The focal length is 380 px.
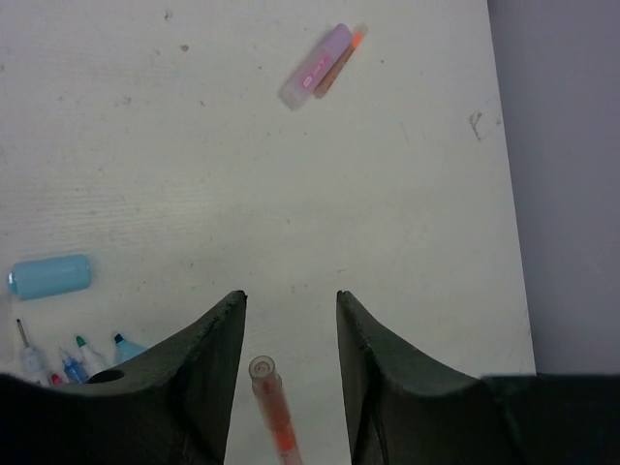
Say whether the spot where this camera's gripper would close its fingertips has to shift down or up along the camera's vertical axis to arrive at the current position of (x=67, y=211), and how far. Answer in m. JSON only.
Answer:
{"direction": "up", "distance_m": 0.041}

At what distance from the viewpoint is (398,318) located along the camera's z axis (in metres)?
0.45

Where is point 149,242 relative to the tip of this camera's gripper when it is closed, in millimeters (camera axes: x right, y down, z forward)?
(-119, -19, 140)

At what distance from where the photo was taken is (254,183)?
34.5 centimetres

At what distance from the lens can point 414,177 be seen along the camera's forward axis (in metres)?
0.48

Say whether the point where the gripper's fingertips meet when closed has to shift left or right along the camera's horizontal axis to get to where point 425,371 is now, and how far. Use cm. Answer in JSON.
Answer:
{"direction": "right", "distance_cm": 3.0}

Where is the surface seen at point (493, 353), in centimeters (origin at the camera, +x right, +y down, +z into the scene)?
(26.9, 17.8, 56.8)

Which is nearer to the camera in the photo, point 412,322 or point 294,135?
point 294,135

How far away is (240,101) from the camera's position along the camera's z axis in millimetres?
341

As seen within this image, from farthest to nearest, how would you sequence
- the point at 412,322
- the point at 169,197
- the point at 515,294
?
the point at 515,294 → the point at 412,322 → the point at 169,197

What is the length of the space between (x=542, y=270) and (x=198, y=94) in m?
0.64

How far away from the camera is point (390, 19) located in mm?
473

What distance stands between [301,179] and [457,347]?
325 mm

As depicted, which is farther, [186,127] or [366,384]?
[186,127]

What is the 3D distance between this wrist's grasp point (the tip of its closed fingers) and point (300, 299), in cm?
22.2

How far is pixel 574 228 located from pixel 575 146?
13.2cm

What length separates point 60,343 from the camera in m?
0.25

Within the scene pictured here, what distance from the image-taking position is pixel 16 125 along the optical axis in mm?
244

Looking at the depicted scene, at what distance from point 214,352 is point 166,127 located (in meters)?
0.26

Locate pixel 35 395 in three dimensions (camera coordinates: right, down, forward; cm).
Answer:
(-2.6, 1.5, 3.5)

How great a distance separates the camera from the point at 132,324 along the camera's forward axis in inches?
10.91

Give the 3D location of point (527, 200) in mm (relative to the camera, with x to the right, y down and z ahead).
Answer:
(376, -63, 667)

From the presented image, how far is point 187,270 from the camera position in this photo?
0.30m

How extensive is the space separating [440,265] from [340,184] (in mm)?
193

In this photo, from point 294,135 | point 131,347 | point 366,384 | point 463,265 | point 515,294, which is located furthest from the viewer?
point 515,294

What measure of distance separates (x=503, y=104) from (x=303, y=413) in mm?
624

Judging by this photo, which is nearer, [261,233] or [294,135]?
[261,233]
